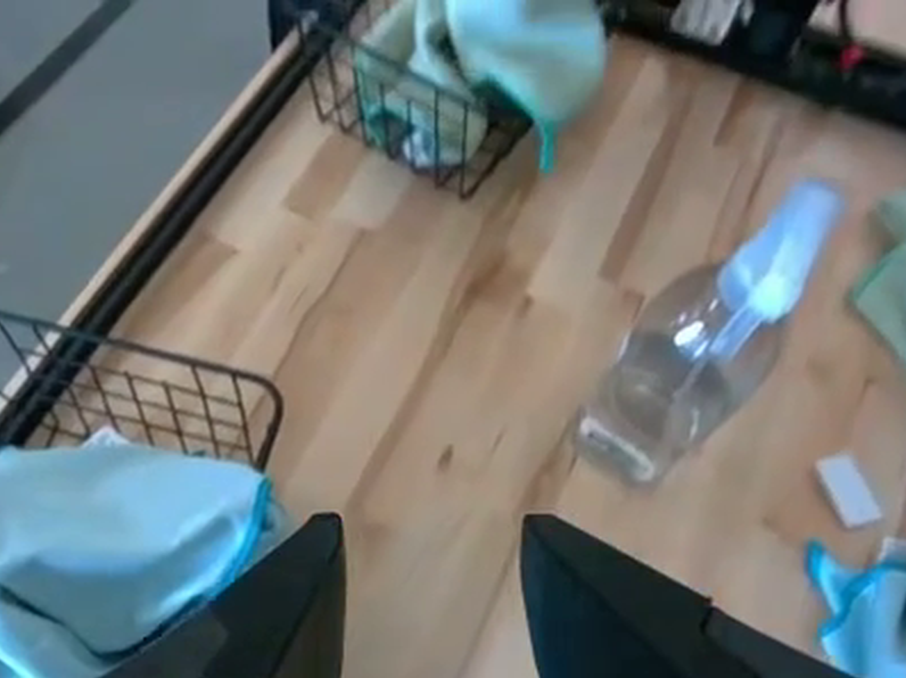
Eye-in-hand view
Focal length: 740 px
Exercise: find the lateral displacement from the fingertips to the bottle seen at 704,342. (Unit: m) Answer in JSON. Count left as positive.
Answer:
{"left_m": -0.160}
From where this photo was taken, how far away is the bottle seen at 704,342, in m? Answer in JSON.
Answer:
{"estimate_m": 0.373}
